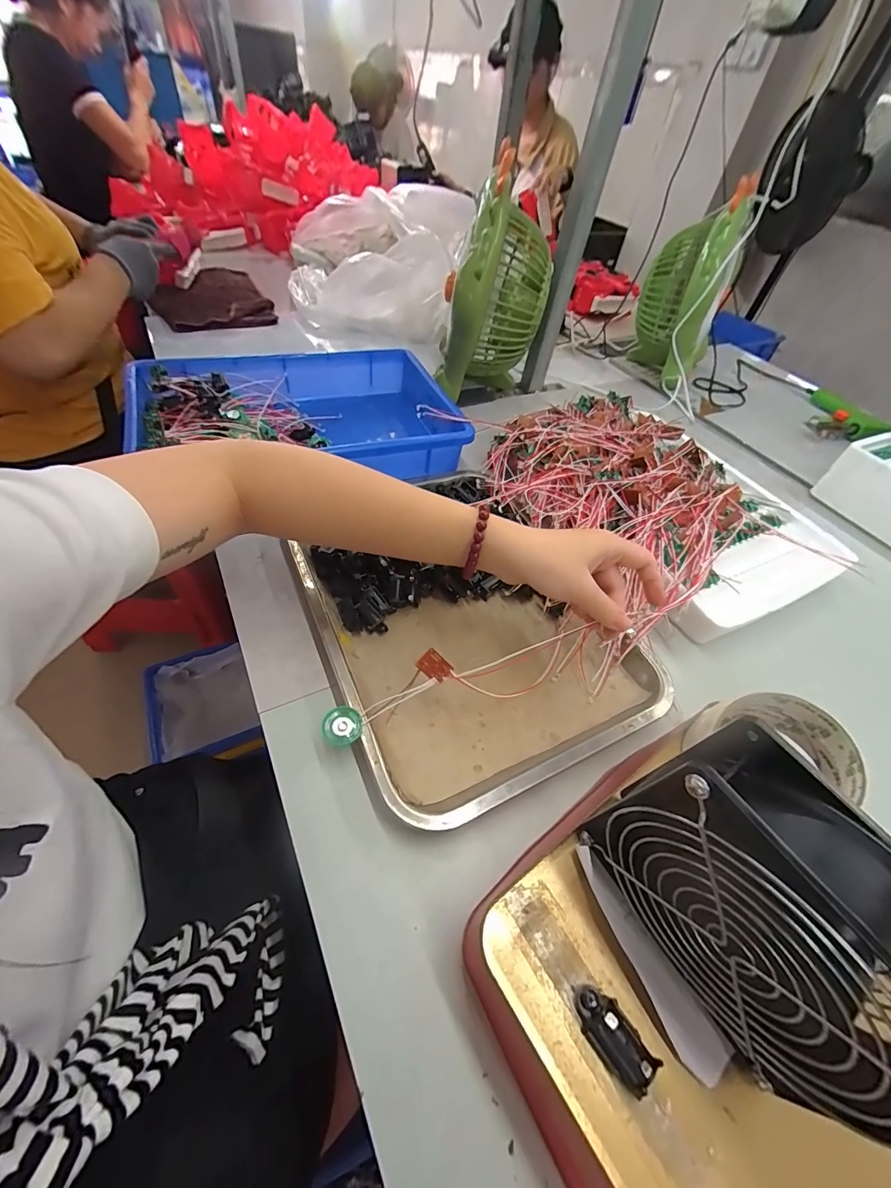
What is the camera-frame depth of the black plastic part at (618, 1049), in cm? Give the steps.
Opposite edges: (575, 987), (650, 1086)
Real span across the view ≈ 5.3 cm
Span in the image = sqrt((650 - 575)^2 + (1086 - 987)^2) = 124 px
Focal length ≈ 420 px
Depth = focal length * real span / span in the image = 420 * 5.3 / 124 = 18.0 cm
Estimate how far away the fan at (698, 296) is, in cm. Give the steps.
Opposite edges: (754, 174), (665, 391)
Real span across the view ≈ 42.0 cm
Span in the image = sqrt((754 - 665)^2 + (391 - 174)^2) = 235 px
Depth = focal length * real span / span in the image = 420 * 42.0 / 235 = 75.1 cm
